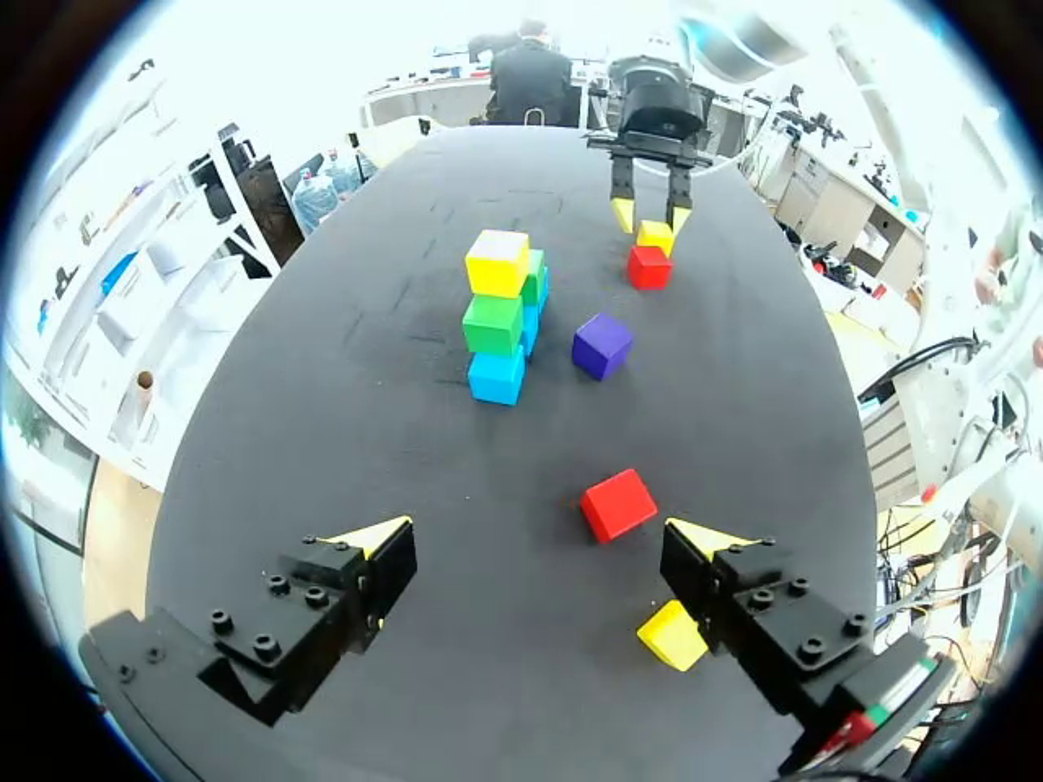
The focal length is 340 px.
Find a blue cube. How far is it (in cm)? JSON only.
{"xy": [494, 375], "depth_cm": 21.3}
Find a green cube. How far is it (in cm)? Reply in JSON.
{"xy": [491, 318], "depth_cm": 19.9}
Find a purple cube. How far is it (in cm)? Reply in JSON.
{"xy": [603, 342], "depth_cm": 22.7}
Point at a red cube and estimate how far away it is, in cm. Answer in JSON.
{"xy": [621, 504], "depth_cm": 17.3}
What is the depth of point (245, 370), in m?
0.254
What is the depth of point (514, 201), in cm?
38.2
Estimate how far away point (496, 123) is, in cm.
147.9
